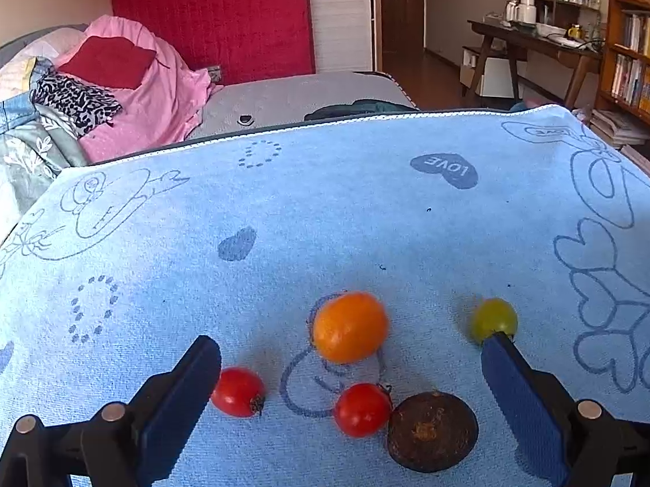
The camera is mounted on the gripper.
If the gripper drifted off the orange fruit at x=349, y=325 and ended up over the green tomato at x=496, y=315, which way did it drift, right or left?
Answer:
right
Which way, left or right in the image, would the green tomato at x=496, y=315 be shoved if the orange fruit at x=349, y=325 were pushed straight into it?
Answer:
right
Ranked by vertical place in the image, with rank 1 nearest the top edge, which of the orange fruit at x=349, y=325 or the dark brown fruit at x=432, y=431 has the lower-numbered rank?
Answer:
the orange fruit
